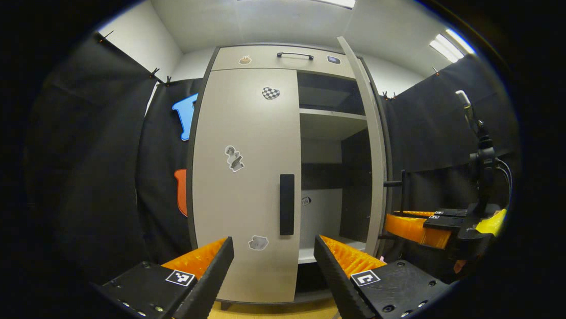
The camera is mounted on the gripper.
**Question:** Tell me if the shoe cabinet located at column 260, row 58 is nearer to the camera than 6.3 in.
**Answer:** No

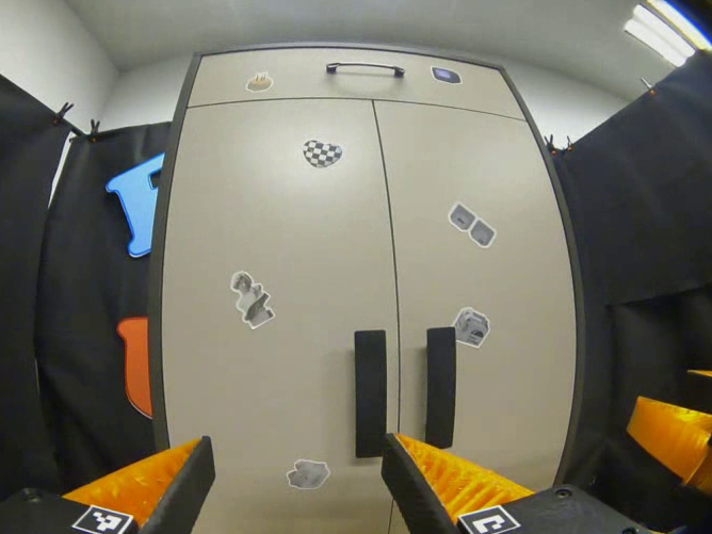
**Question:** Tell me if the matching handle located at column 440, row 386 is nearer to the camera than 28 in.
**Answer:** Yes

